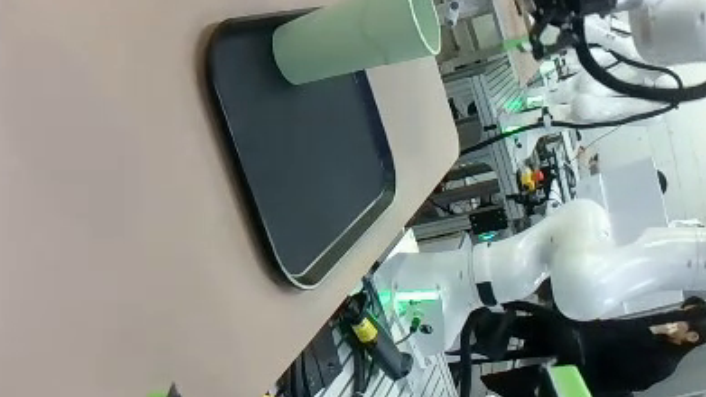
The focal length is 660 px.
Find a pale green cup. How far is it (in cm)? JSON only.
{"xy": [387, 24], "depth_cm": 59.7}
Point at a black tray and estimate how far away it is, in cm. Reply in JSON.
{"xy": [311, 156], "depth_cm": 68.7}
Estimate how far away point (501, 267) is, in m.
1.09
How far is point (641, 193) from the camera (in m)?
2.55
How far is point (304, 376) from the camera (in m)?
0.82
